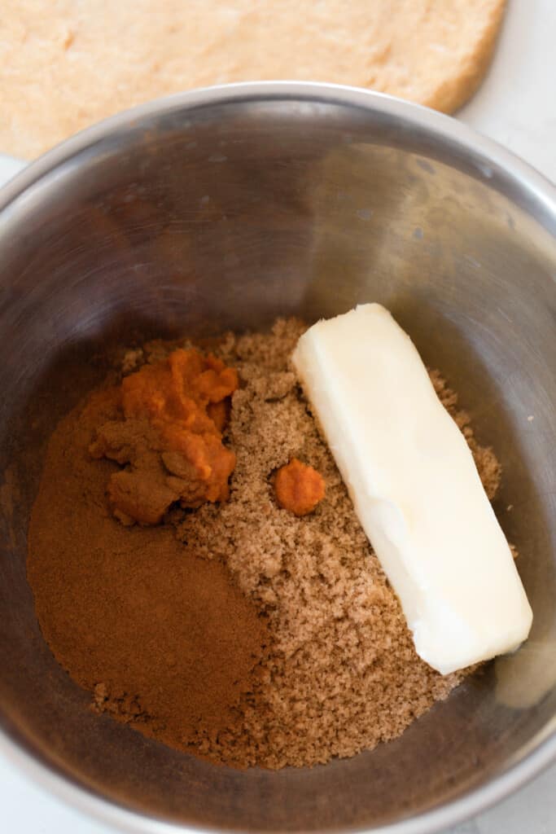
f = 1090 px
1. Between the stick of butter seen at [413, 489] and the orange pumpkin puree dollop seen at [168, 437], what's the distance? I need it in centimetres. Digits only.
7.8
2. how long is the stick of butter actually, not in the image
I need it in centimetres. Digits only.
11.5
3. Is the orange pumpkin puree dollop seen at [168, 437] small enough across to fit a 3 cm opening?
no
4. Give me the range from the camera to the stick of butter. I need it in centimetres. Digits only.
33.6
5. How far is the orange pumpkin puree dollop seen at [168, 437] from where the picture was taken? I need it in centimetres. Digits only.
34.3
